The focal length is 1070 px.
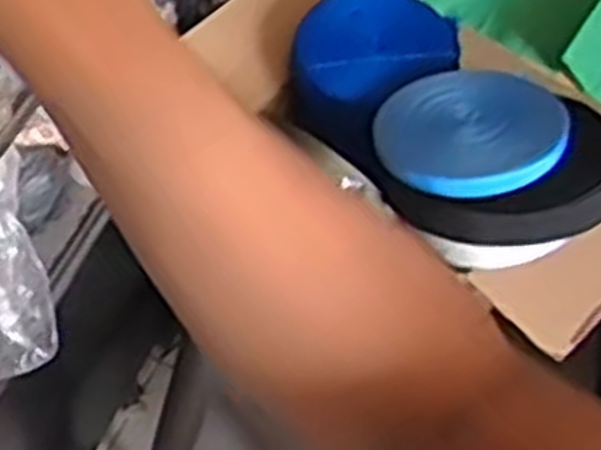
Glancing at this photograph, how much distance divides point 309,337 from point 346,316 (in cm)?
1.2

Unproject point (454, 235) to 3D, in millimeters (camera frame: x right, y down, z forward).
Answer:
(134, 9, 1025)

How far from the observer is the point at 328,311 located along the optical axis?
311 mm

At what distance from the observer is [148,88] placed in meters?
0.236

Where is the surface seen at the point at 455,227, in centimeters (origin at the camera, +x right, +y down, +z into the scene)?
(13.5, 0.3, 102.4)

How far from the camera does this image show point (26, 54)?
218mm

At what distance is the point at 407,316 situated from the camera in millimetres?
332

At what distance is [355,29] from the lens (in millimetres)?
1200

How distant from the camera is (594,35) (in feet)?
4.661

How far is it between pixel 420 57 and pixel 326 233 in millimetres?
871

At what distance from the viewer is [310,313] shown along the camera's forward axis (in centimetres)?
31.0

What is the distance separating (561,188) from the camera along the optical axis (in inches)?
40.78

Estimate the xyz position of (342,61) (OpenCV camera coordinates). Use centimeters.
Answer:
(4.1, -17.4, 117.5)

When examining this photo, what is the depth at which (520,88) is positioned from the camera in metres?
1.078
